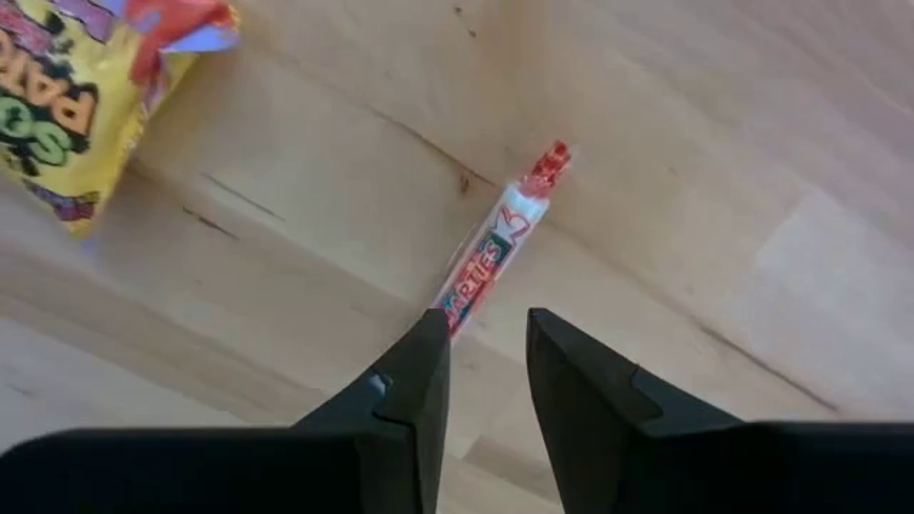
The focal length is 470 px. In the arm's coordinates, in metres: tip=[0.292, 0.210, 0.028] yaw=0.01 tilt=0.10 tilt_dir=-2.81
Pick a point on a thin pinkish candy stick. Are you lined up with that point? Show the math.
Thin pinkish candy stick: at (497, 244)
Spot straight below the gripper: (498, 283)
Offset right in the picture ≈ -0.001 m
Offset up in the picture ≈ 0.011 m
Picture right, in the arm's axes = (cos(yaw), sin(yaw)) = (cos(0.01), sin(0.01)) = (1.000, 0.010)
Picture up, in the arm's axes = (-sin(yaw), cos(yaw)) = (-0.010, 1.000)
Move = offset right · picture right + offset up · picture up = -0.001 · (1.000, 0.010) + 0.011 · (-0.010, 1.000) = (-0.001, 0.011) m
Target = tip + move = (0.292, 0.210) + (-0.001, 0.011) = (0.291, 0.221) m
Distance to move = √((-0.001)² + 0.011²) = 0.011 m
Lined up (within 0.02 m)? 0.011 < 0.02, so yes
